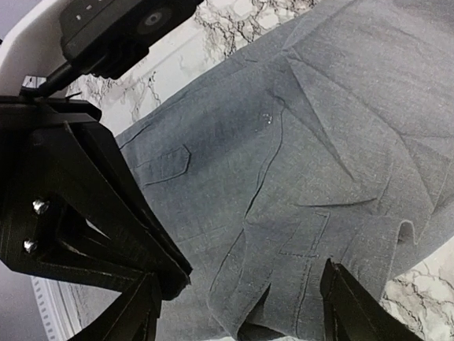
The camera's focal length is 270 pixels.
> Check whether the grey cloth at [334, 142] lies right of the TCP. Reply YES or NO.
YES
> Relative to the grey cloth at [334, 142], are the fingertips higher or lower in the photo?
Lower
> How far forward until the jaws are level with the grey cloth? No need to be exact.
Approximately 12 centimetres
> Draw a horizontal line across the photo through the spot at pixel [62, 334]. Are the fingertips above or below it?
Above
